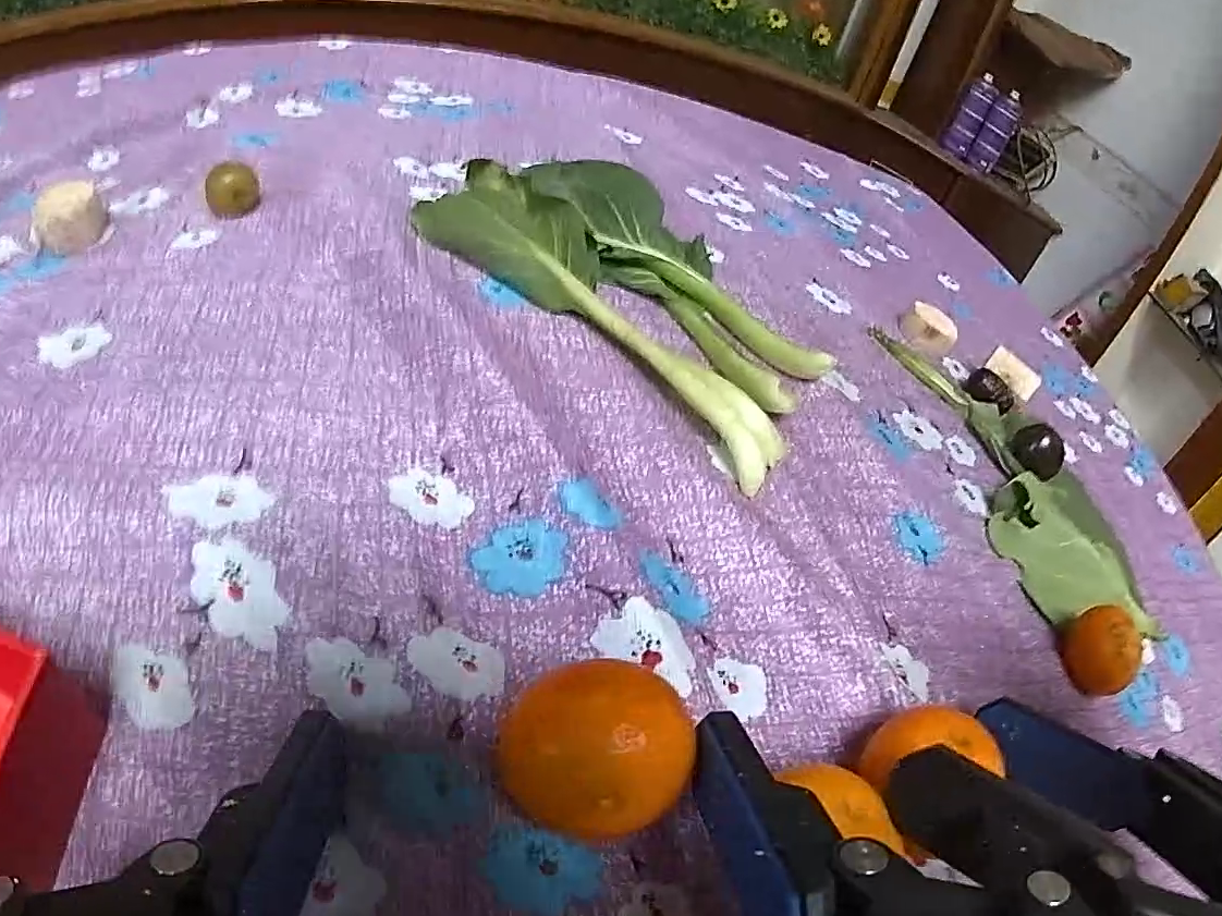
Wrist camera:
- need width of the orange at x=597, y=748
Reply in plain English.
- The width of the orange at x=597, y=748 is 34mm.
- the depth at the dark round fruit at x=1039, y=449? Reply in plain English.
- In camera coordinates, the dark round fruit at x=1039, y=449 has a depth of 229mm.
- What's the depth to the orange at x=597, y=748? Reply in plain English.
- In camera coordinates, the orange at x=597, y=748 has a depth of 104mm.
